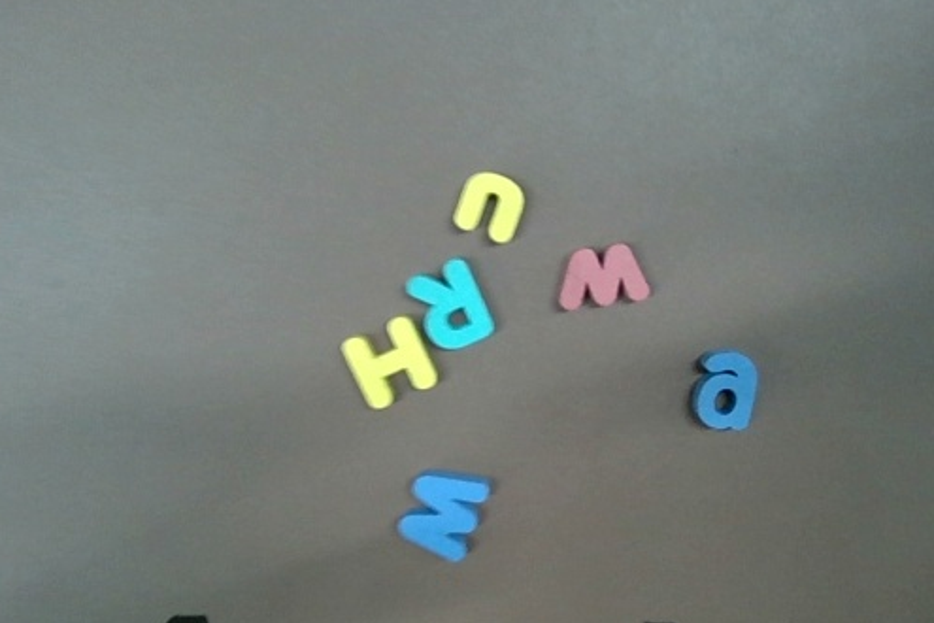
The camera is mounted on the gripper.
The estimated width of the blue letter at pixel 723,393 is 26 mm.
